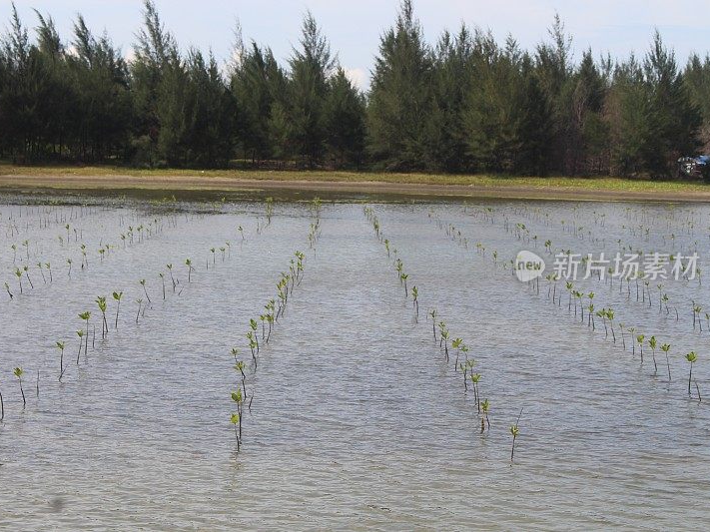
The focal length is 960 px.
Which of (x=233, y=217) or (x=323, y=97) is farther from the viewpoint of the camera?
(x=323, y=97)

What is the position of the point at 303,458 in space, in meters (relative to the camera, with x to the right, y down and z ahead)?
(-0.35, 1.28, 6.38)

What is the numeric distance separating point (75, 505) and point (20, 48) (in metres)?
49.6

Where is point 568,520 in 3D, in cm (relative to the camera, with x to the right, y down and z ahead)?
(121, 145, 548)

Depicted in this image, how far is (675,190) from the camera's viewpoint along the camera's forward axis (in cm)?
4560

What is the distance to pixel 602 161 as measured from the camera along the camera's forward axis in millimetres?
53603

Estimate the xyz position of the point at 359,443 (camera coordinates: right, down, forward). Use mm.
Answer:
(35, 1246, 6732)

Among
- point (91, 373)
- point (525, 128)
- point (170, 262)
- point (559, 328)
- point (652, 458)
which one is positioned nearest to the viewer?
point (652, 458)

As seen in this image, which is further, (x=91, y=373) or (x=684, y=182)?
(x=684, y=182)

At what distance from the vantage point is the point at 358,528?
17.5 ft

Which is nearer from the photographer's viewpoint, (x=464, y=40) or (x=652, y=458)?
(x=652, y=458)

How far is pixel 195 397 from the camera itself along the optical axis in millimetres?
7751

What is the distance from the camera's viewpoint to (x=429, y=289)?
13897 mm

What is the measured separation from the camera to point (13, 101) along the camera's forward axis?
48.2m

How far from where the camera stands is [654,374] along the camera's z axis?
892cm

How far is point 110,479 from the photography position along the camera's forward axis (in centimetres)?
589

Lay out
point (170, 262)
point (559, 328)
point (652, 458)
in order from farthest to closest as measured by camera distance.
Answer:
point (170, 262)
point (559, 328)
point (652, 458)

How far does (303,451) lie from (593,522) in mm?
2011

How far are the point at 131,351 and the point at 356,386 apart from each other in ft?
8.12

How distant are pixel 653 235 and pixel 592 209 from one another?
9552 mm

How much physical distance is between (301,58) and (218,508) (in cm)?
5203

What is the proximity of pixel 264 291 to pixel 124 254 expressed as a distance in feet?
16.1

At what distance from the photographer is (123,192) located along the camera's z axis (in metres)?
37.0
